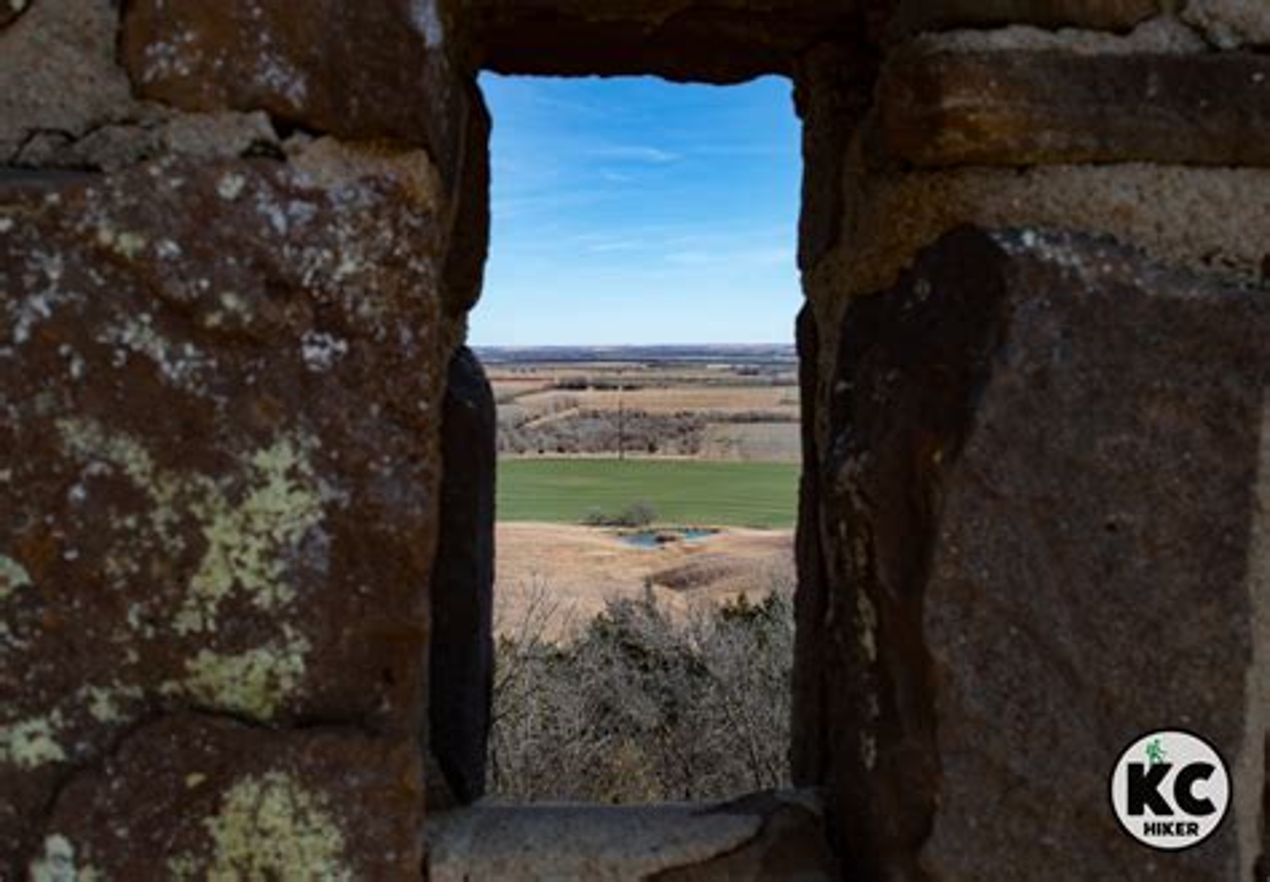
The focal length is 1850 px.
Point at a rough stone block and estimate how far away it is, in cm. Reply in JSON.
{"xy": [462, 585], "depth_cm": 147.7}
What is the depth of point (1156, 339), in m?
1.279
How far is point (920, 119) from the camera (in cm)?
131.0
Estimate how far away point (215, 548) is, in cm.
126.9
